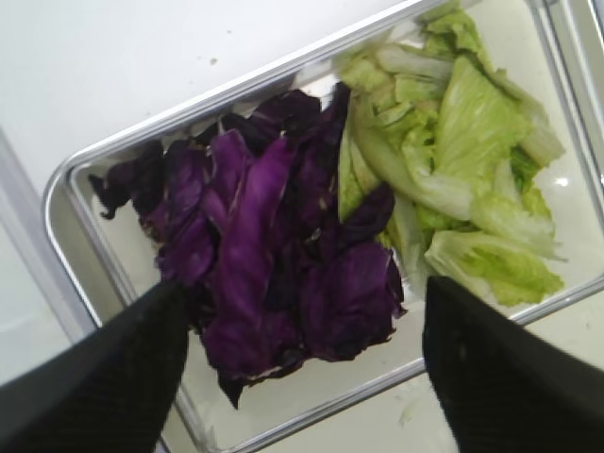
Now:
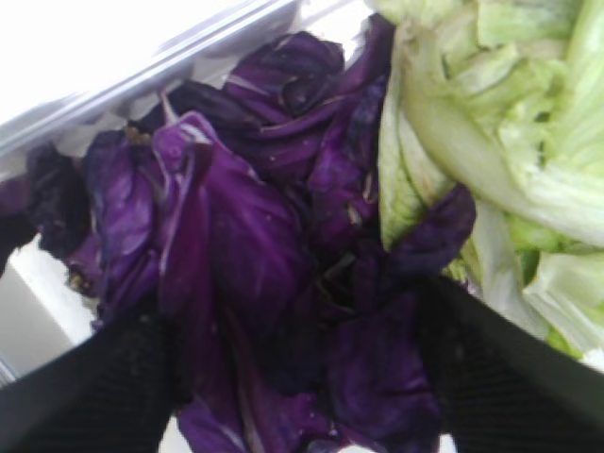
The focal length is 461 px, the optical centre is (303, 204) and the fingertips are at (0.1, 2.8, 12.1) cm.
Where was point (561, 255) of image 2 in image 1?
[447, 231]
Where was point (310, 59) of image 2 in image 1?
[300, 105]
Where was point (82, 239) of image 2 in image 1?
[156, 205]
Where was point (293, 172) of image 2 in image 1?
[287, 170]
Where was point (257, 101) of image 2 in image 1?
[269, 127]
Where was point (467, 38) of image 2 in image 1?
[390, 98]
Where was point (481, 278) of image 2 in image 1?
[401, 249]
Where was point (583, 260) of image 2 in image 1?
[460, 233]
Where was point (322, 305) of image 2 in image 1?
[299, 256]
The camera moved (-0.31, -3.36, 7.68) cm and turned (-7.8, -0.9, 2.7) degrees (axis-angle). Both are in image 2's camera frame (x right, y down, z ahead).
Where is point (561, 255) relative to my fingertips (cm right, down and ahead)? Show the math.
In image 1: (447, 231)
Lens distortion: small
With the camera's turn undone = (447, 231) rotated by (7.8, 0.9, -2.7) degrees = (455, 161)
Disparity in x = 455 - 561 = -106 px
Pixels from centre = 455 - 303 = 152 px
Depth = (focal length * move right - pixels from centre * move ahead) / disparity = (461 * (-0.31) - 152 * 7.68) / (-106) = (-142.91 - 1167.36) / (-106) = -1310.27 / (-106) = 12.4 cm
Right of the camera = (x - centre x) * depth / focal length = (561 - 303) * 12.4 / 461 = 6.9 cm
Down from the camera = (y - centre y) * depth / focal length = (255 - 204) * 12.4 / 461 = 1.4 cm
From the fingertips = (right, down, depth) - fingertips = (6.9, 1.4, 12.4) - (0.1, 2.8, 12.1) = (6.8, -1.4, 0.3) cm
If I closed now, would that point be between the fingertips? no
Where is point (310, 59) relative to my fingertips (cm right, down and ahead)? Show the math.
In image 1: (300, 105)
Lens distortion: small
With the camera's turn undone = (300, 105) rotated by (7.8, 0.9, -2.7) degrees = (301, 37)
Disparity in y = 37 - 59 = -22 px
Pixels from centre = 37 - 204 = -167 px
Depth = (focal length * move down - pixels from centre * move ahead) / disparity = (461 * (-3.36) - (-167) * 7.68) / (-22) = (-1548.96 - (-1282.56)) / (-22) = -266.4 / (-22) = 12.1 cm
Right of the camera = (x - centre x) * depth / focal length = (310 - 303) * 12.1 / 461 = 0.2 cm
Down from the camera = (y - centre y) * depth / focal length = (59 - 204) * 12.1 / 461 = -3.8 cm
From the fingertips = (right, down, depth) - fingertips = (0.2, -3.8, 12.1) - (0.1, 2.8, 12.1) = (0.1, -6.6, 0.0) cm
If I closed now, would that point be between the fingertips? no
